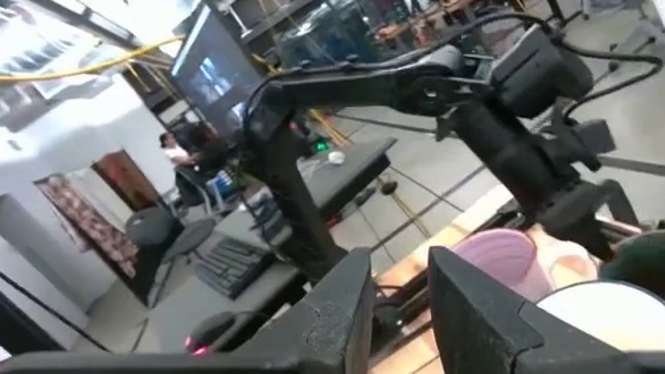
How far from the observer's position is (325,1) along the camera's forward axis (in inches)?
208.48

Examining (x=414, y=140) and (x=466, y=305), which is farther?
(x=414, y=140)

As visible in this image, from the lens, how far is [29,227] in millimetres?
4767

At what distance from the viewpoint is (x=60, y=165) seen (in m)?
4.886

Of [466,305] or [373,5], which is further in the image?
[373,5]

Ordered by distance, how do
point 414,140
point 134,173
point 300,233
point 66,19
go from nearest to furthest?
point 300,233
point 66,19
point 414,140
point 134,173

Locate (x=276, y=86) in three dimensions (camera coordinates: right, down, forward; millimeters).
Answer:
(-64, -118, 509)

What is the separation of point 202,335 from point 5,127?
5.009m

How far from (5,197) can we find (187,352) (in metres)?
4.882

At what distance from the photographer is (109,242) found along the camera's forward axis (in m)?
4.522

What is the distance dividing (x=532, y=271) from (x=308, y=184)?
37.78 inches

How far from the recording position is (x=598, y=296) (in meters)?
0.224

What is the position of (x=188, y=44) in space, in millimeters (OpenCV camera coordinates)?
(-376, -375, 1148)

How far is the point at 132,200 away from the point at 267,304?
15.614 feet

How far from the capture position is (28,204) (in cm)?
473.8

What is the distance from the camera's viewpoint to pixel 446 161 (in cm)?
326.4

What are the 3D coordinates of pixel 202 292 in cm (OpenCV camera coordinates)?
(-36.4, 30.0, 123.5)

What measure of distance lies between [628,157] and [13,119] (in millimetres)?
5591

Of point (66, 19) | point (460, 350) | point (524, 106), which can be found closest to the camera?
point (460, 350)

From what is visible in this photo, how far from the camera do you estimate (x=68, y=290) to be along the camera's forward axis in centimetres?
491.5

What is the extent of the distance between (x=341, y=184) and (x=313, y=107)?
0.574 metres

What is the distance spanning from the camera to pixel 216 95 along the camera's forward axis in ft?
4.079

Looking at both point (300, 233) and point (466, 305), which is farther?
point (300, 233)
